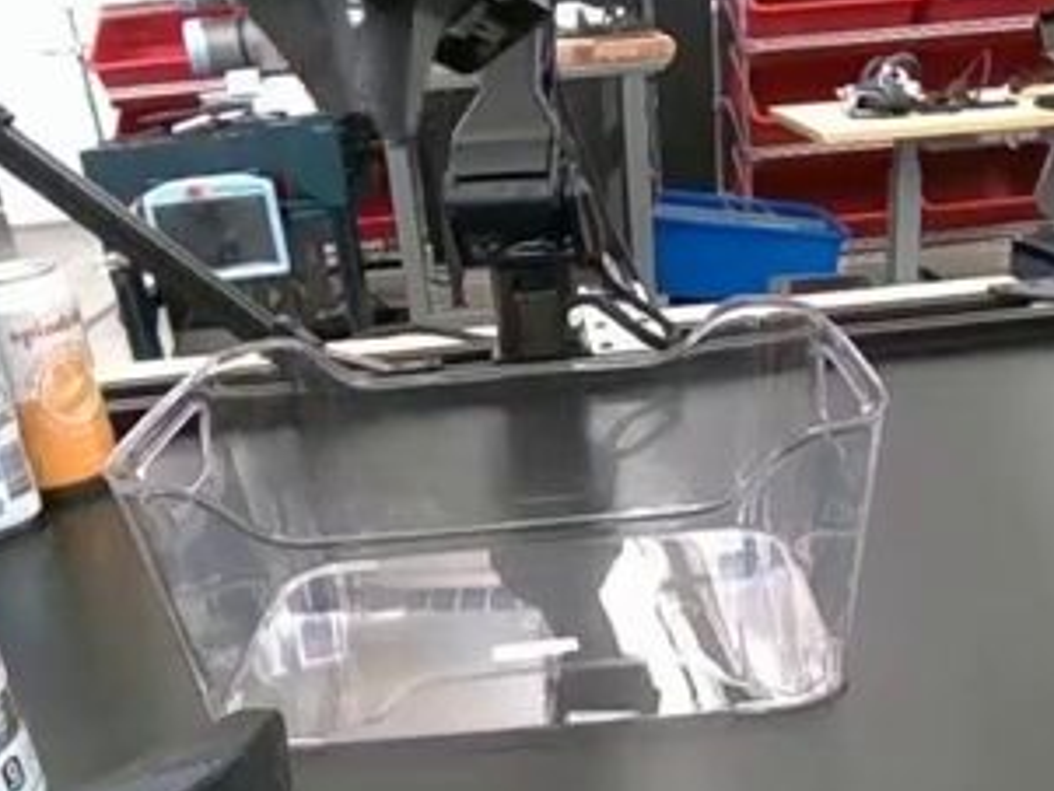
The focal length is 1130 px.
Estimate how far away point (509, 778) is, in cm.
38.0
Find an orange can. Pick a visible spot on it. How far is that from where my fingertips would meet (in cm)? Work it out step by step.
Where the fingertips would meet: at (698, 743), depth ≈ 10.9 cm
Orange can: at (29, 299), depth ≈ 61.1 cm
Forward = object depth - fingertip depth = 61.1 - 10.9 = 50.2 cm
Right of the fingertips ≈ -31.4 cm
Down from the fingertips ≈ -15.5 cm
Distance = sqrt(forward^2 + right^2 + down^2) = sqrt(50.2^2 + (-31.4)^2 + (-15.5)^2) = 61.2 cm
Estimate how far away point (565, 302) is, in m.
0.715
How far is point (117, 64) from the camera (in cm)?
282.3
